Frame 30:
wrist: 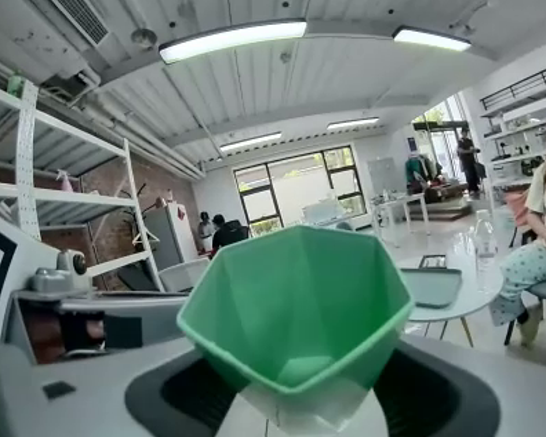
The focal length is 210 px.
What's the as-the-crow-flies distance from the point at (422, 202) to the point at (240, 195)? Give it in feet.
About 12.5 ft.

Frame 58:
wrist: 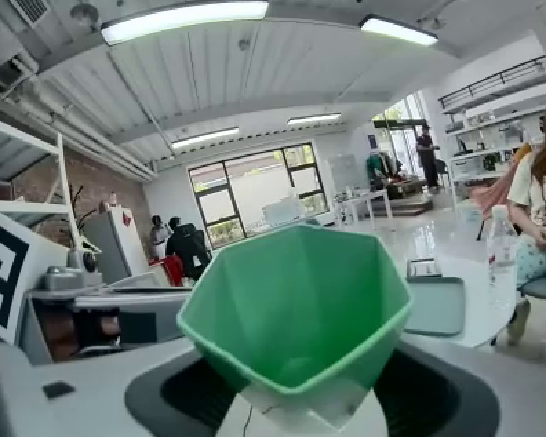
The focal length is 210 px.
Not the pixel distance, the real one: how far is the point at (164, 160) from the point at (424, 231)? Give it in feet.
About 17.7 ft.

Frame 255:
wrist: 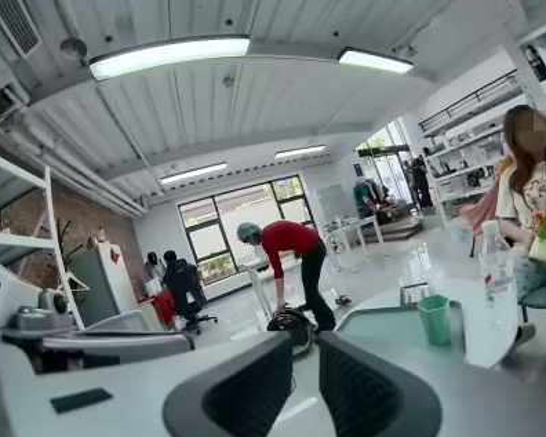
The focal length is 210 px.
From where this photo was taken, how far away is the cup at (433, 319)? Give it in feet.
About 1.0 ft.

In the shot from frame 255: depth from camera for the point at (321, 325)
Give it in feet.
About 5.5 ft.

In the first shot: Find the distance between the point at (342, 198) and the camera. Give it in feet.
About 16.1 ft.

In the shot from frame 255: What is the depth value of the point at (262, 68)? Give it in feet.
About 7.0 ft.

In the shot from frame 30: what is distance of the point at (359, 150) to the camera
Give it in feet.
About 15.8 ft.

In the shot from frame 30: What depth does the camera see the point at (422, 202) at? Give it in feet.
About 9.6 ft.

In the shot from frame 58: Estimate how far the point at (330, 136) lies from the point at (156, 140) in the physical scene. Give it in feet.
About 13.0 ft.

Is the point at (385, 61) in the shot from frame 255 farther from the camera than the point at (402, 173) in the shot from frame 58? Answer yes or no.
No.

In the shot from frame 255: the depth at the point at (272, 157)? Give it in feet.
About 15.5 ft.

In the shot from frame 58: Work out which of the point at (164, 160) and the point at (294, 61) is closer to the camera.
The point at (294, 61).

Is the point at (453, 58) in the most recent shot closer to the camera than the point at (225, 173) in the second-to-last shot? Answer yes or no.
Yes.

